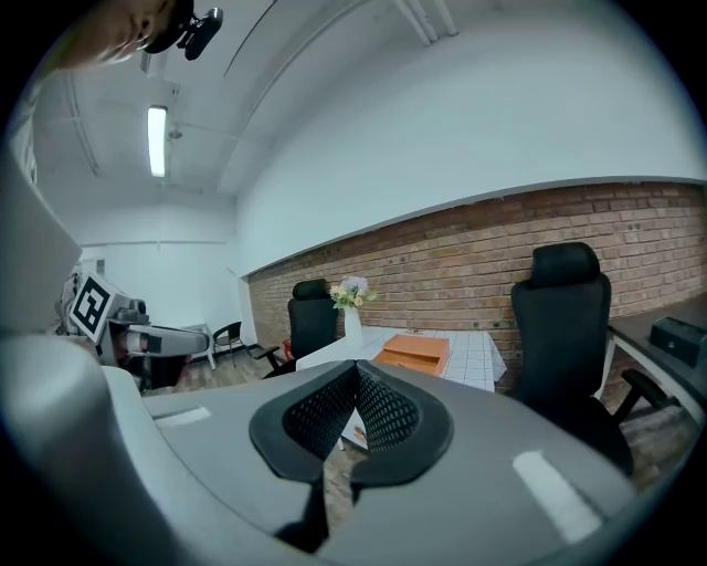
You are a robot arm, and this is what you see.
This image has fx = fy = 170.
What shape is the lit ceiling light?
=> a long rectangle
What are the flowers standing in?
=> a white vase
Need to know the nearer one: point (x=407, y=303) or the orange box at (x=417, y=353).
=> The orange box at (x=417, y=353)
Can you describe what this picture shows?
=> A wide-angle view past a dark gripper shows a room with black office chairs, a table with a checked cover, and a wall that is brick below and white above.
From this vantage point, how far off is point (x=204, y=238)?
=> Approximately 2.46 m
